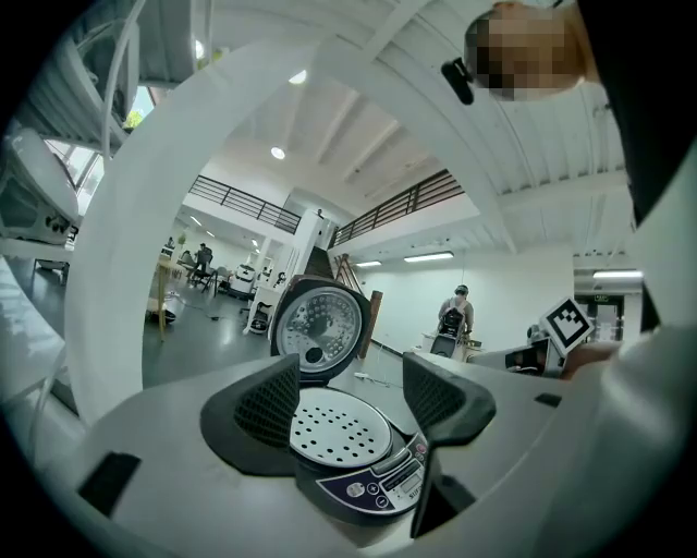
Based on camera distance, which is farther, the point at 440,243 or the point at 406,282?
the point at 406,282

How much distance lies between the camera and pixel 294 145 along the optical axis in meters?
5.45

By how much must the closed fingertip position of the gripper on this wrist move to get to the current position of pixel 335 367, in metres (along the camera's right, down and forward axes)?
(-0.056, 0.207, 0.317)

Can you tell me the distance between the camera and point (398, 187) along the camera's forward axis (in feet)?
20.66

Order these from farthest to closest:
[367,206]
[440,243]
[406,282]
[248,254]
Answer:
[367,206] → [248,254] → [406,282] → [440,243]

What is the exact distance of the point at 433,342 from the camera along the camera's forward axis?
6.983 feet

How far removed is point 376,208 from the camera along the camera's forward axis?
447.3 centimetres

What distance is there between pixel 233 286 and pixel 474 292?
6108 millimetres

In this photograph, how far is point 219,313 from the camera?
8.148 ft

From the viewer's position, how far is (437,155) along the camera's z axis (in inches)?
47.10

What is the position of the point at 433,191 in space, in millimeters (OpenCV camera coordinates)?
(1546, -1622, 2750)

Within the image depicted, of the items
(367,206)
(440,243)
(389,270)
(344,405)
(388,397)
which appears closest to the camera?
(344,405)

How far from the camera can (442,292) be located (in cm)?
321.7

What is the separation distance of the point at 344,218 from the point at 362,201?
1.25 m

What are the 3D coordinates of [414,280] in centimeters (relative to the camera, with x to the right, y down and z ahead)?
(154.8, 11.6, 399.3)

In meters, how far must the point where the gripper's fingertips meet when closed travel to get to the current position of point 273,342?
0.29

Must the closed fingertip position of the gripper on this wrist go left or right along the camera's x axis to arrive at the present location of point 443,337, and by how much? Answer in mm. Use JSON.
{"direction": "right", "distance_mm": 1273}

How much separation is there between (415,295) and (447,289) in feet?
2.70

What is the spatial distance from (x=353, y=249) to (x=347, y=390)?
3618 millimetres

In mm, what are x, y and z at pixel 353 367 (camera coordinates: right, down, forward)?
(6, 1359, 2240)

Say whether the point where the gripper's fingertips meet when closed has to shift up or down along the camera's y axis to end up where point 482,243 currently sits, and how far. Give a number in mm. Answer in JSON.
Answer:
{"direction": "up", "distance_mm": 662}

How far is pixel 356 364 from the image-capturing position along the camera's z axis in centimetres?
241.3

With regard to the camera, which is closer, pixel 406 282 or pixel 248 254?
pixel 406 282

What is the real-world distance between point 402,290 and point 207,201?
7.18 meters

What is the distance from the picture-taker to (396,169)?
5.67 metres

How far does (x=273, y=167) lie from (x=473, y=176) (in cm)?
714.3

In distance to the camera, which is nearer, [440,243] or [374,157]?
[440,243]
